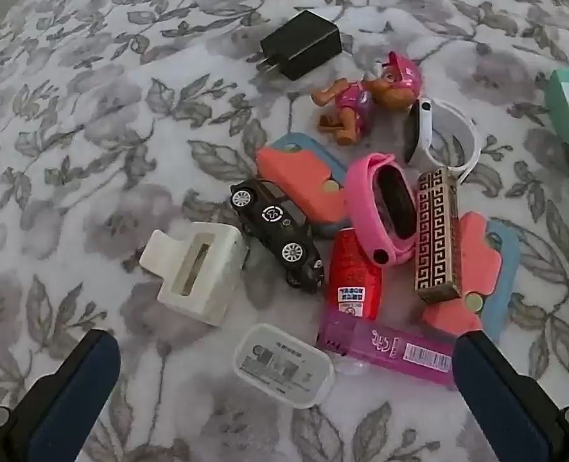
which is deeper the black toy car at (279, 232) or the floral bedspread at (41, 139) the floral bedspread
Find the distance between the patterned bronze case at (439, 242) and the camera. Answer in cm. 18.6 cm
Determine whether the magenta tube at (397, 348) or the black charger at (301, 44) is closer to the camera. the magenta tube
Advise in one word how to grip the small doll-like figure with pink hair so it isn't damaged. Gently
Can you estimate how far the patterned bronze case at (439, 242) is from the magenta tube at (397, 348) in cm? 5.6 cm
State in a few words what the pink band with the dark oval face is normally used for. wearing on the wrist
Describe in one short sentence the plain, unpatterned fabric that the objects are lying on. The fabric isn't plain; it has a pattern of grey leaves and flowers.
